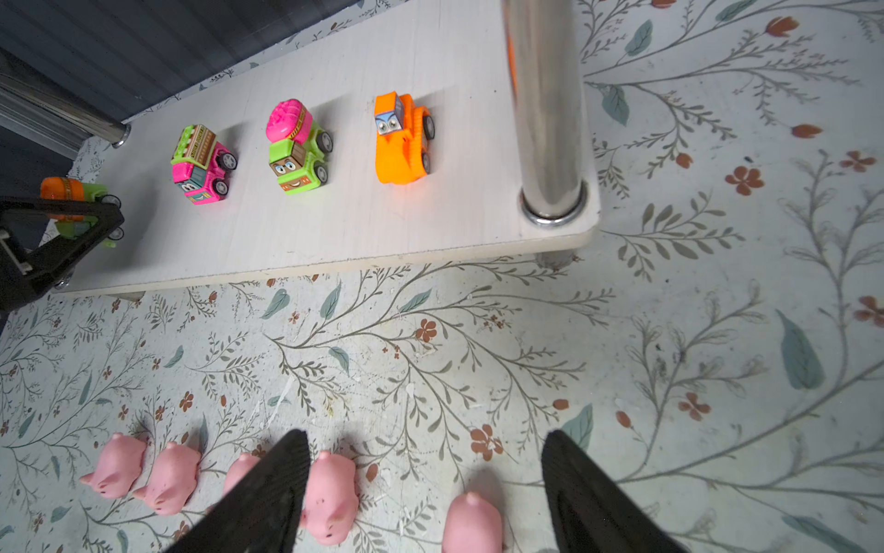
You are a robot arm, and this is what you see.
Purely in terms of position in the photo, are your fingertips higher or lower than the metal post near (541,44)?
lower
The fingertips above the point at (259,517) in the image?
yes
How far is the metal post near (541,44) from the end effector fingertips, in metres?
approximately 0.106 m
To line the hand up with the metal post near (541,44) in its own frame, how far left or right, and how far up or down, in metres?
0.029 m to the right; 0.099 m up
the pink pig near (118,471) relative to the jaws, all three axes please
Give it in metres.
0.263 m to the left; 0.178 m down; 0.106 m forward
